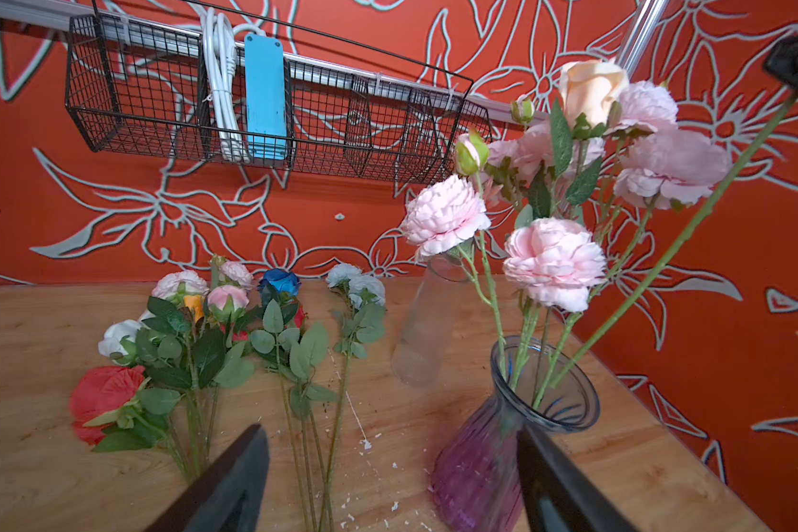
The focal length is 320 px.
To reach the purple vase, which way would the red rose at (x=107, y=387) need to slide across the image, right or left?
Right
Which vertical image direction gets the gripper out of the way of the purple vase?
Up
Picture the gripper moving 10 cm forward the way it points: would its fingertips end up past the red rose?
No
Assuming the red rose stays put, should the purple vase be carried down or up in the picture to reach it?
Up
